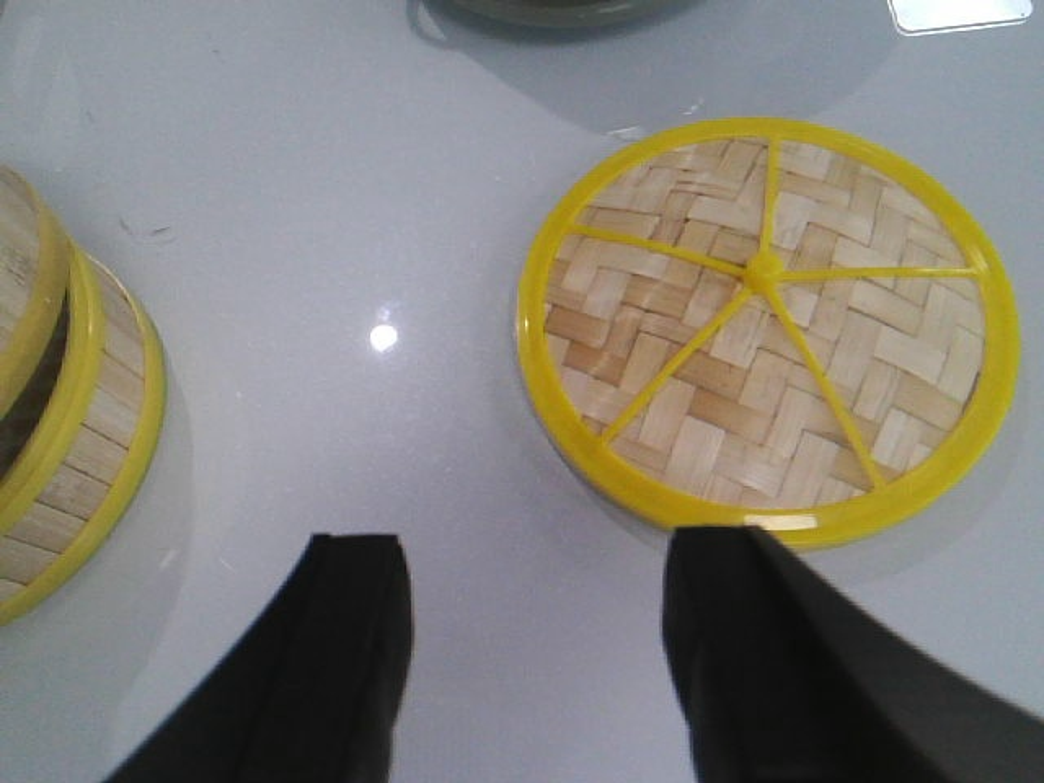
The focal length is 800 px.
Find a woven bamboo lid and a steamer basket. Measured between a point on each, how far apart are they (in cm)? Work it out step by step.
Woven bamboo lid: pixel (770, 330), depth ≈ 34.5 cm
Steamer basket: pixel (82, 465), depth ≈ 35.5 cm
Offset across the image ≈ 30.5 cm
Depth offset = 35.5 - 34.5 = 1.0 cm
Distance = √(offset across the image² + depth offset²) = √(30.5² + 1.0²) = 30.5 cm
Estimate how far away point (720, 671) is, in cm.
8.4
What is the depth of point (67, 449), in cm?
34.4
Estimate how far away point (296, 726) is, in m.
0.07
